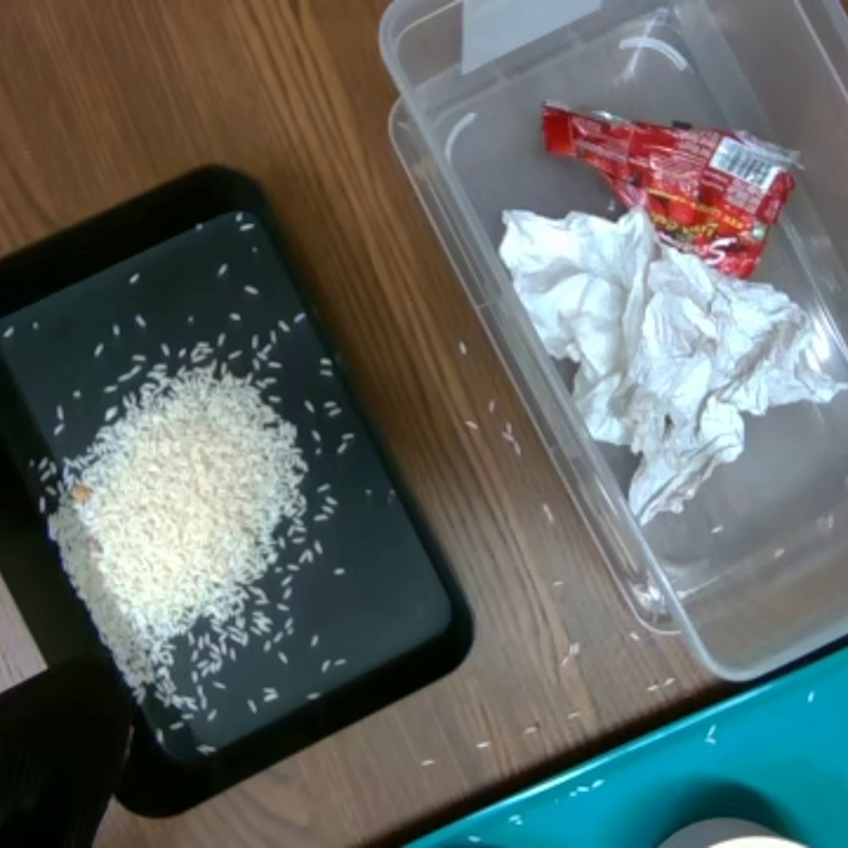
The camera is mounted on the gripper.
If the red shiny snack wrapper were moved across to the opposite side of the gripper, which way would it go in the image, right or left? Answer: left
If the gripper needs to reach the red shiny snack wrapper, does it go right or left from the camera's viewpoint? Answer: right
